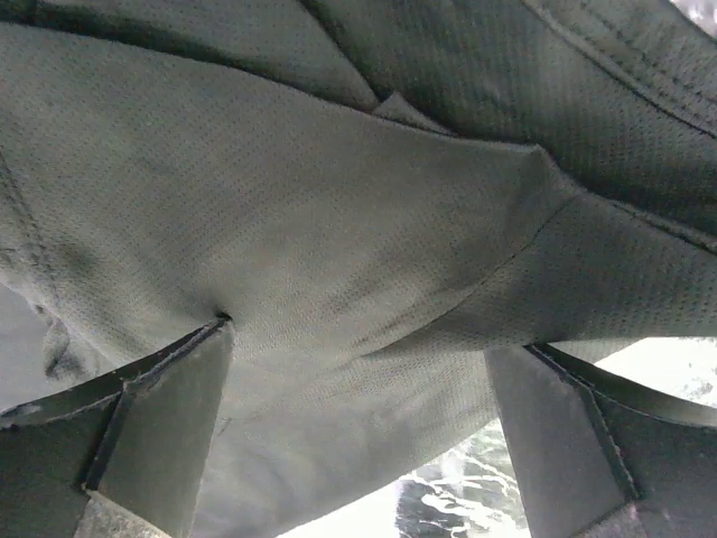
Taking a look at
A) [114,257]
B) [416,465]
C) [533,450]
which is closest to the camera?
[533,450]

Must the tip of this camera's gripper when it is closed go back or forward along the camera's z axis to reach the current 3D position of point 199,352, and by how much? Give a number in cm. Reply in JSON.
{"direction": "back", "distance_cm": 2.8}

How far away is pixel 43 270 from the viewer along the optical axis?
13.4 centimetres

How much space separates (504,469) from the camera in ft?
0.736

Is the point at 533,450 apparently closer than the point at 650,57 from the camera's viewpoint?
No

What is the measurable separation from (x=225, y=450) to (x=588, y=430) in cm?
20.4

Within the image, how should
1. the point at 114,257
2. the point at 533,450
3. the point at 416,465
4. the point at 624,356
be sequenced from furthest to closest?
the point at 416,465, the point at 624,356, the point at 114,257, the point at 533,450

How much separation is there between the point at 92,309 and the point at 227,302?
4.6 cm

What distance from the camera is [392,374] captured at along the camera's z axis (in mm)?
166

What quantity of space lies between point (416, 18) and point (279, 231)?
0.205 ft

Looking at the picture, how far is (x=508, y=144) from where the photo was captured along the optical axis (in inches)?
4.00

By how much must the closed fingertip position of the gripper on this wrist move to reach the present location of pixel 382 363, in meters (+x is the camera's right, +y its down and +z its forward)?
(0.009, 0.013, 0.010)

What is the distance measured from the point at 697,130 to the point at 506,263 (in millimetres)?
52

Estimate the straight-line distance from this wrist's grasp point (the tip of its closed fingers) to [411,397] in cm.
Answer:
4.8

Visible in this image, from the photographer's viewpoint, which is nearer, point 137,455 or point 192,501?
point 137,455

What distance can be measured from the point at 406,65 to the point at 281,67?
0.027 metres

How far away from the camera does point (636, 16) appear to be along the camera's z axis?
0.084m

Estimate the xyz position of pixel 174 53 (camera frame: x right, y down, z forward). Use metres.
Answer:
(-0.042, -0.049, 0.096)

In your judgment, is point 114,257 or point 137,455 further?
point 114,257

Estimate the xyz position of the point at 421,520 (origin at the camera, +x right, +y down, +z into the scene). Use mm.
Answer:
(39, 164, 289)

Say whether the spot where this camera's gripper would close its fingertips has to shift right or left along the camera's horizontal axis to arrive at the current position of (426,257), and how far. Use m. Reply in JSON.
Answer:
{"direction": "right", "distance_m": 0.019}

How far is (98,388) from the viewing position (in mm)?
89

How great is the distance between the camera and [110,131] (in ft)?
0.352

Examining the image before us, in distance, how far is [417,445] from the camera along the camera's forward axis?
0.201 meters

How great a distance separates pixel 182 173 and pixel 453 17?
0.074m

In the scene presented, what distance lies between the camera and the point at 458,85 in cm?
9.6

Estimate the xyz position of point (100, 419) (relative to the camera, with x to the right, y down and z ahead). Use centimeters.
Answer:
(-4.6, 2.5, 7.6)
